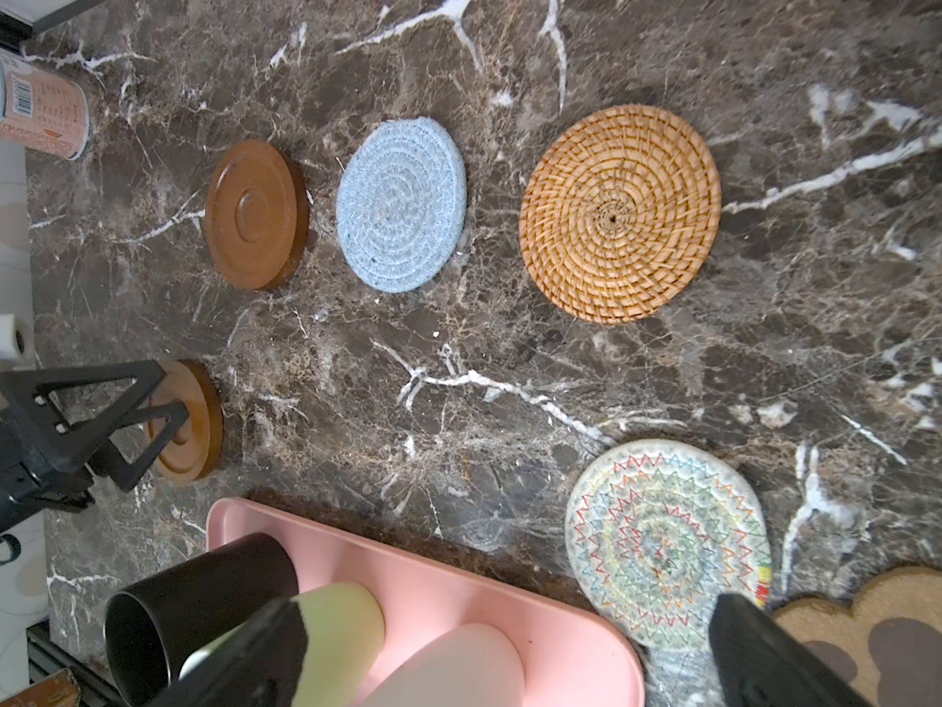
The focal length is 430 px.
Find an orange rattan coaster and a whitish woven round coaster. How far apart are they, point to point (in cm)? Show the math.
Orange rattan coaster: pixel (620, 204), depth: about 22.9 cm
Whitish woven round coaster: pixel (400, 207), depth: about 28.5 cm
Gap in the image plane: about 13.3 cm
Depth gap = 28.5 - 22.9 = 5.6 cm
Straight-line distance = sqrt(gap in the image plane^2 + depth gap^2) = sqrt(13.3^2 + 5.6^2) = 14.4 cm
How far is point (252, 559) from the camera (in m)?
0.335
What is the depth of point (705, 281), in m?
0.220
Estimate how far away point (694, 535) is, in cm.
22.2
